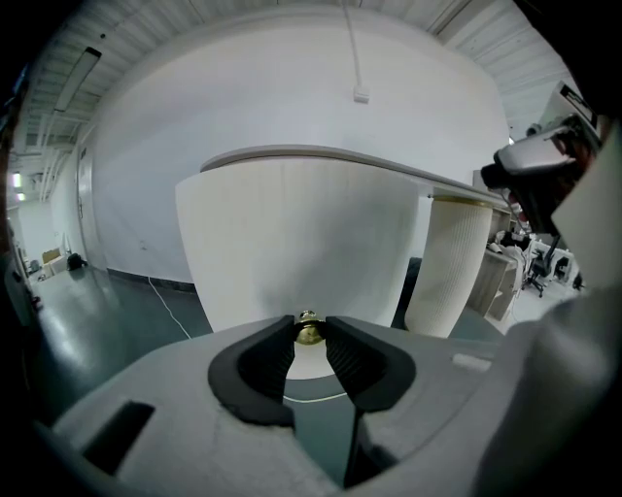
What is the distance between the camera and the small brass knob located at (309, 332)?
=> Approx. 9.4 centimeters.
Could you estimate how far the point at (270, 114) is from the camera?
=> Approx. 66.3 centimeters.
Let me check the distance from the point at (431, 298) to the point at (382, 159).
=> Approx. 67.1 centimeters.
Depth estimate for the point at (425, 162), please.
=> Approx. 74.2 centimeters.
